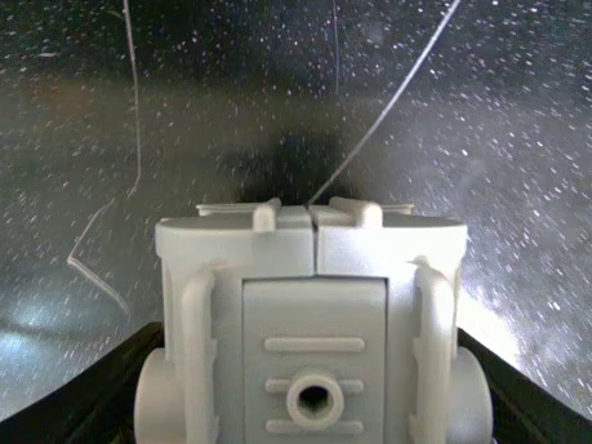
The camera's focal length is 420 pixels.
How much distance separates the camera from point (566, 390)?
13.3 cm
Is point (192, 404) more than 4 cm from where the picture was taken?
yes
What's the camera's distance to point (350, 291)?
7.0 cm
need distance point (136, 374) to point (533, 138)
12.0 cm
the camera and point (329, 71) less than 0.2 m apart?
yes
